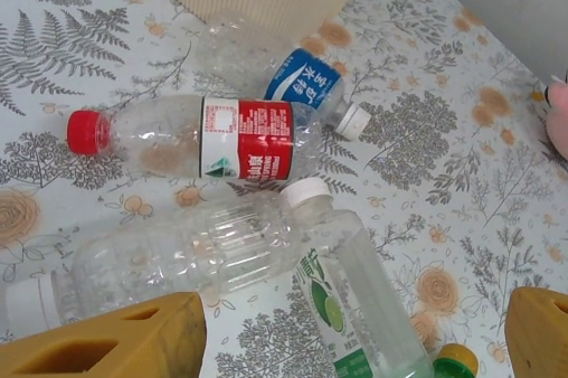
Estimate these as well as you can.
- Seen from the wrist camera, should the robot steer its gripper right or left to retreat from the blue label located at x=304, y=79?
A. right
B. left
- A
- Would a small leftward step of the gripper, as seen by the wrist camera, shrink its side-to-side gap to the blue-labelled bottle located at x=259, y=66?
A. no
B. yes
- B
